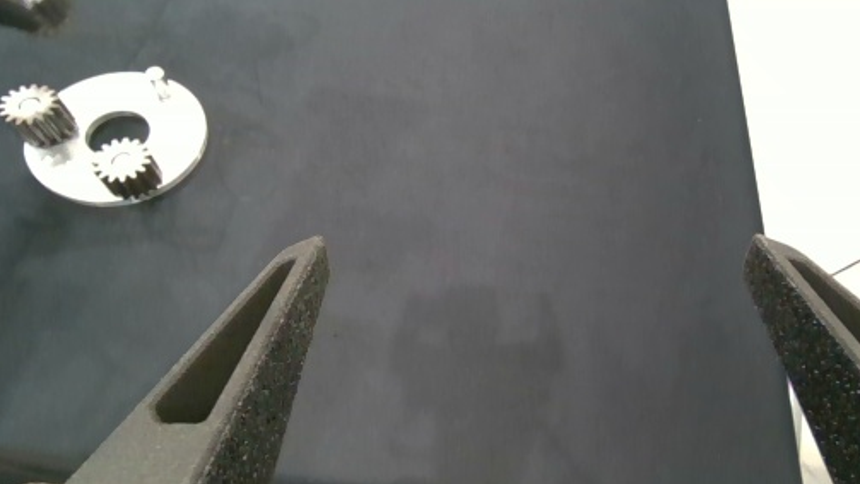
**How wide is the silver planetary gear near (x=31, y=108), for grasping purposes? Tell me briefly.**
The silver planetary gear near (x=31, y=108): about 3.7 cm.

